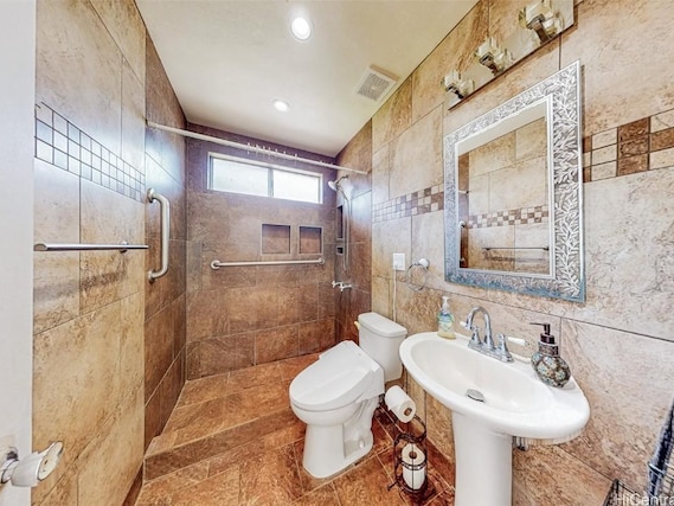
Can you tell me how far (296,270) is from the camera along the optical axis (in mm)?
2405

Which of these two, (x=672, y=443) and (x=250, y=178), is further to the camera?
(x=250, y=178)

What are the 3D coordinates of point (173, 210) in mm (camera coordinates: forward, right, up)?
(1644, -1192, 307)

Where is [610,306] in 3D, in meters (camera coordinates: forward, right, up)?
(0.74, 0.85, -0.17)

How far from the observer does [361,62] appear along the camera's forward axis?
1404 mm

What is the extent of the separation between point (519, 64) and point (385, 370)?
1.66 m

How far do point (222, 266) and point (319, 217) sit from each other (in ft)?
3.55

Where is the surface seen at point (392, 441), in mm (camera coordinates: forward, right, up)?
(1475, 348, -1203)

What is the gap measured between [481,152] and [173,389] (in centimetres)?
242

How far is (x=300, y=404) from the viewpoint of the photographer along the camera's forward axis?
121 centimetres

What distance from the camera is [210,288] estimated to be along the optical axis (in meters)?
2.06

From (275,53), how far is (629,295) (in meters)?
1.90

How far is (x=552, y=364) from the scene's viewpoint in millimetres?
760

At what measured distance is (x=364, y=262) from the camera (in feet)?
6.70

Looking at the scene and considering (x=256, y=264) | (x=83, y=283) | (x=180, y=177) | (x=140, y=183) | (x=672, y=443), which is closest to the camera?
(x=672, y=443)

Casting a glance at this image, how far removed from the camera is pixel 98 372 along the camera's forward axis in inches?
33.1

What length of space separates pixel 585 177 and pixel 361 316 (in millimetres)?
1340

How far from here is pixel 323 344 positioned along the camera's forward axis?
2509mm

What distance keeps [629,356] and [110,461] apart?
6.20 feet

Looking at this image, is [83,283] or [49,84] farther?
[83,283]

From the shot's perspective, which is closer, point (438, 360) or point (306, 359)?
point (438, 360)

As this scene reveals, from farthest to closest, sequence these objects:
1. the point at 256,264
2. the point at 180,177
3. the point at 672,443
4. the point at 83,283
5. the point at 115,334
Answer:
the point at 256,264, the point at 180,177, the point at 115,334, the point at 83,283, the point at 672,443

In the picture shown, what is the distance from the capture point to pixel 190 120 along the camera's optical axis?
1971mm
